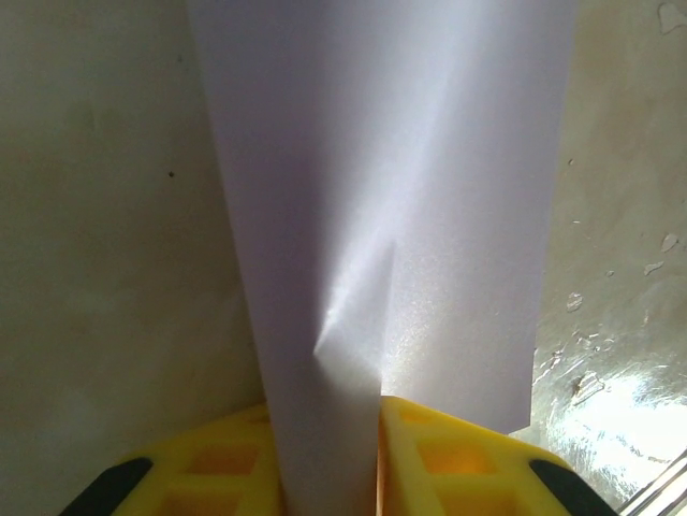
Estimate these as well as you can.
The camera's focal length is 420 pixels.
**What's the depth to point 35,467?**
7.0 cm

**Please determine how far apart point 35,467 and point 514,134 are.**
11.3 cm

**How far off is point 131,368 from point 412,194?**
6.2 cm

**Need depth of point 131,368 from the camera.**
7.2 cm

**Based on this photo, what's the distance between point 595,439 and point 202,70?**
19.1 cm

